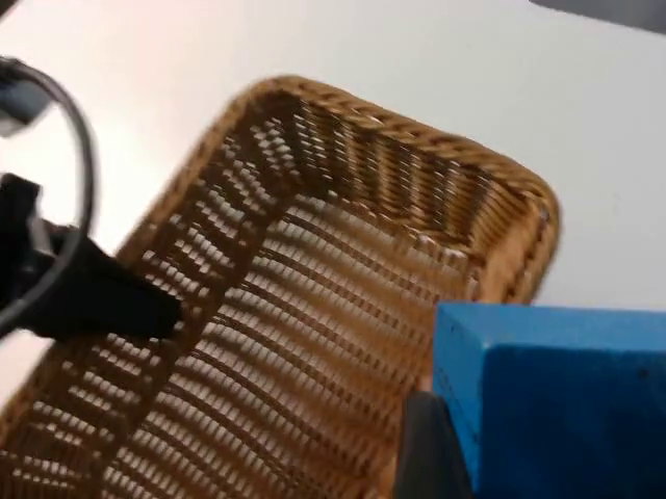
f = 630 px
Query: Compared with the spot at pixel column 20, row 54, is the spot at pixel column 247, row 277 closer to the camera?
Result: Yes.
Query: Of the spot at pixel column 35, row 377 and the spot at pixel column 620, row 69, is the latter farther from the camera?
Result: Yes.
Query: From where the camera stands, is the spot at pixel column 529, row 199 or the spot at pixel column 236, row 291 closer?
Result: The spot at pixel column 529, row 199.
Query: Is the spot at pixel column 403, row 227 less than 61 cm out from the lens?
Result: Yes.
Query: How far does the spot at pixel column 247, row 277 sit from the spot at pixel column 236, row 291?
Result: About 1.3 cm.
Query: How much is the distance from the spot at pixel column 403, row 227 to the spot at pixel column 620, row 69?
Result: About 22.5 cm.
